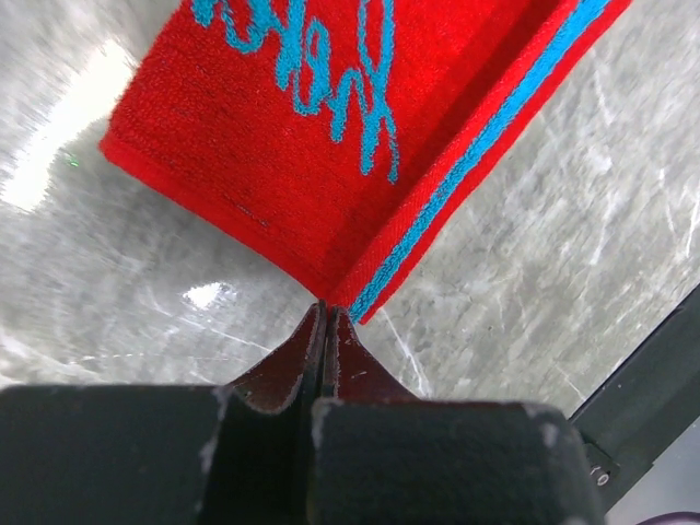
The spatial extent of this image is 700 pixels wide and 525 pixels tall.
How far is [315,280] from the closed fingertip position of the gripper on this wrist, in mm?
21

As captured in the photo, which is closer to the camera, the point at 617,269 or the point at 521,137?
the point at 521,137

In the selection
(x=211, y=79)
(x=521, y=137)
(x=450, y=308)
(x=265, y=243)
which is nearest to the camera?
(x=211, y=79)

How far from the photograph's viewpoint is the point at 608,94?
189 mm

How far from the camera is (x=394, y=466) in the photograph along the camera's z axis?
0.100ft

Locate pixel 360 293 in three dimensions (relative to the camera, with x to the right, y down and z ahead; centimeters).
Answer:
(0.4, 1.0, 15.8)

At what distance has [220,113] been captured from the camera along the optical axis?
0.135m

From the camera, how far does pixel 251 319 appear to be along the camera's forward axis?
0.175 m

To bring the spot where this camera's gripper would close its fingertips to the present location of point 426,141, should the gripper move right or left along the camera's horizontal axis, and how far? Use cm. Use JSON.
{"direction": "right", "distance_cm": 3.5}

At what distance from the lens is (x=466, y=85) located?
6.09 inches

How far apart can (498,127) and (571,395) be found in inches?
7.80

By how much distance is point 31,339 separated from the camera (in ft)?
0.488

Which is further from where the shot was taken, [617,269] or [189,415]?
[617,269]

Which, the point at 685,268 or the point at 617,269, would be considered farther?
the point at 685,268

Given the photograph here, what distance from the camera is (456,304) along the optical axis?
0.684 ft

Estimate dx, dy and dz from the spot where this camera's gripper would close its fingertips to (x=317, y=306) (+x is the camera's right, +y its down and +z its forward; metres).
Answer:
(-0.004, -0.004, -0.006)

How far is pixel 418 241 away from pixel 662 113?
5.79 inches

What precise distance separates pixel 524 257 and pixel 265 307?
0.420ft

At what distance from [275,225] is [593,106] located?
0.151 meters

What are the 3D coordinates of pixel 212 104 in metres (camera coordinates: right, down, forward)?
(-0.042, -0.050, 0.133)

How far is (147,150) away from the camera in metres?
0.131

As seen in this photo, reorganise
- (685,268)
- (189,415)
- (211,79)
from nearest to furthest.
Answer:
(189,415) < (211,79) < (685,268)

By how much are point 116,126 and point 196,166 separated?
0.025 m

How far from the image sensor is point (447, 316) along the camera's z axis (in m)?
0.210

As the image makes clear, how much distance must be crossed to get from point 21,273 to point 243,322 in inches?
3.01

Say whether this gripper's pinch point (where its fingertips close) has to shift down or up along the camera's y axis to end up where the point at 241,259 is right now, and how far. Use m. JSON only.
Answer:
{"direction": "up", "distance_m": 0.020}

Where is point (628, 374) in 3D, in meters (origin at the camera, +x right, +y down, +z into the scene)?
(0.187, 0.073, 0.284)
